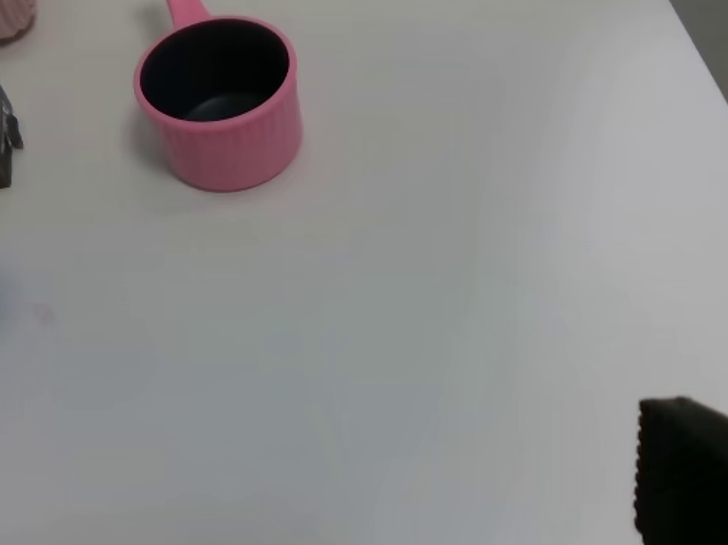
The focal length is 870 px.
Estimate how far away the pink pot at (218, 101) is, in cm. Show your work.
Physical span ≈ 8.1 cm
Edge pixels: (136, 70), (296, 70)
Apparent span = 296 - 136 = 160 px
Distance = focal length · physical span / apparent span = 870 · 8.1 / 160 = 44.0 cm
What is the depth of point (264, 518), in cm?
33.8
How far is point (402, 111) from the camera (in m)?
0.488
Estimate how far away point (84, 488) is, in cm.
35.0
